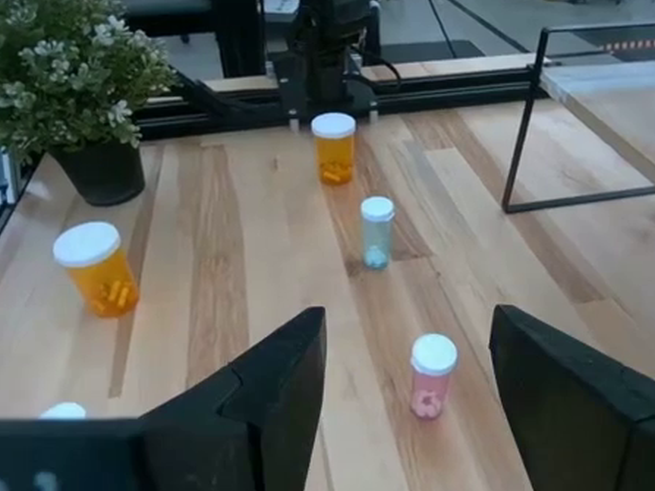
Quick one: the small pink bottle at (x=433, y=375) nearer the lens than pixel (x=150, y=53)?
(a) No
(b) Yes

b

Quick one: pixel (x=396, y=465) nearer the lens than pixel (x=109, y=334)?
(a) No
(b) Yes

b

Quick one: pixel (x=125, y=103) nearer the lens than pixel (x=156, y=138)?
(a) No
(b) Yes

b

Quick one: pixel (x=131, y=15) nearer the lens than pixel (x=172, y=317)?
(a) Yes
(b) No

b

Pixel (x=156, y=138) and the small pink bottle at (x=433, y=375): distance?
(a) 496 millimeters
(b) 272 millimeters

a

If I drew a straight line from pixel (x=109, y=334) to pixel (x=150, y=53), how long would it be?
(a) 492 millimeters
(b) 963 millimeters
(c) 251 millimeters

c

How far apart are pixel (x=125, y=103) and pixel (x=131, y=15) in real space, point to point?
(a) 1563 millimeters
(b) 958 millimeters
(c) 587 millimeters

c

